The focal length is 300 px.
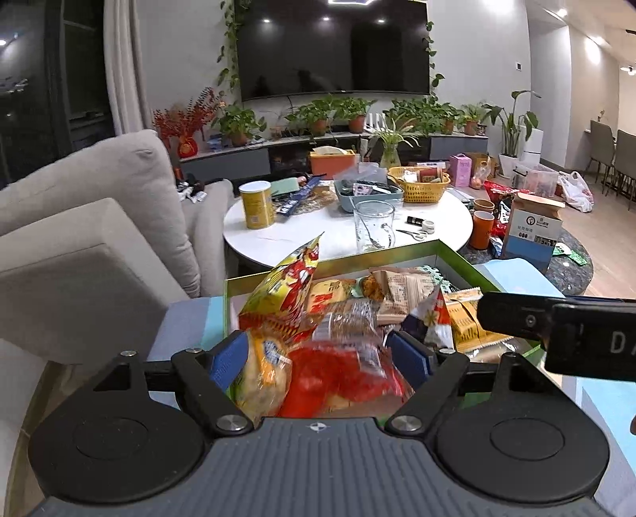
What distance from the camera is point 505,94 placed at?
2.227 meters

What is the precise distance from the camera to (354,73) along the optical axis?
1.996 meters

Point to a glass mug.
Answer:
(373, 226)

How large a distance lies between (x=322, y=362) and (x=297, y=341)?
4.5 cm

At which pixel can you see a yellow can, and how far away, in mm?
(257,205), 768 mm

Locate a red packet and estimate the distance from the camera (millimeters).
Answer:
(338, 374), 210 millimeters

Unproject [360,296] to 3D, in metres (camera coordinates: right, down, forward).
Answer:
(0.048, 0.033, 0.328)

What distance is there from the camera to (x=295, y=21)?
1.686 m

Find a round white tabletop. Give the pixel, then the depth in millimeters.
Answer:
(331, 225), 788 millimeters

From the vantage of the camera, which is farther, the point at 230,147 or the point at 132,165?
the point at 230,147

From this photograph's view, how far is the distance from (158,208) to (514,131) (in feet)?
10.191

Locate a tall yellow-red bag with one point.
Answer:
(286,294)

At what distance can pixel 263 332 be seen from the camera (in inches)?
9.95

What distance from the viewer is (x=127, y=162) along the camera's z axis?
334 millimetres

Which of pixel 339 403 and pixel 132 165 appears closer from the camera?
pixel 339 403

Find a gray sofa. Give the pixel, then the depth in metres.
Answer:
[92,222], 0.274 metres

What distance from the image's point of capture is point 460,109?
2.258 metres

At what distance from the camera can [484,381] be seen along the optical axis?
8.6 centimetres

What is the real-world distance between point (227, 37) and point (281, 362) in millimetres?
2411

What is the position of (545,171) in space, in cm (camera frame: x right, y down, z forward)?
(199.9, -83.2, 194.3)

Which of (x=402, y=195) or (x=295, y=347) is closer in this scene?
(x=295, y=347)

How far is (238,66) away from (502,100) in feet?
8.274

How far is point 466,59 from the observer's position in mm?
2013
